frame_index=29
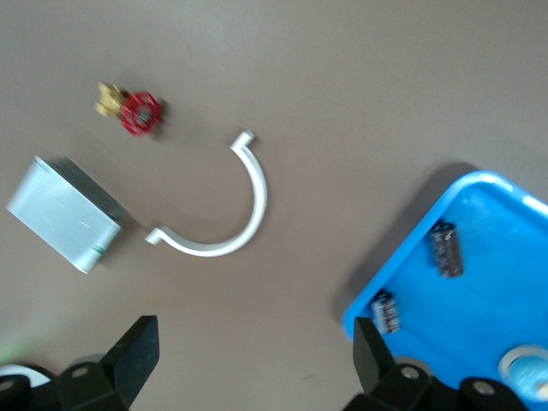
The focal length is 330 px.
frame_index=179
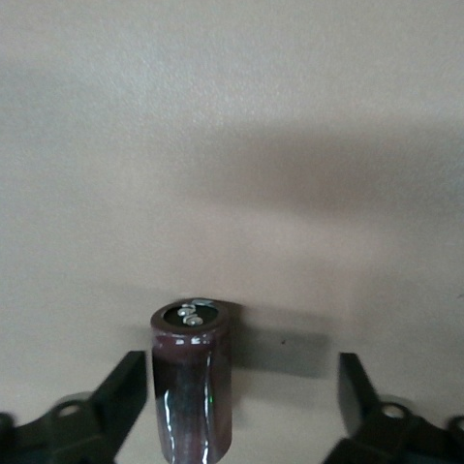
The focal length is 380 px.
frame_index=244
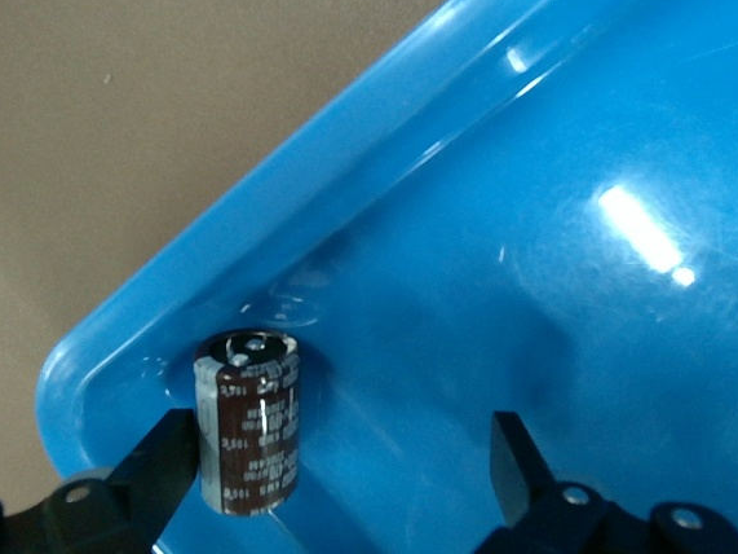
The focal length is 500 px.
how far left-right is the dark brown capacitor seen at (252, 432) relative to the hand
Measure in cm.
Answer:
left: 2.3
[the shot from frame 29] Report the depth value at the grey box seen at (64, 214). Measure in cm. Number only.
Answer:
42.9
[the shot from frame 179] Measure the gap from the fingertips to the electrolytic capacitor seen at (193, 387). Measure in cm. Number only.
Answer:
3.2
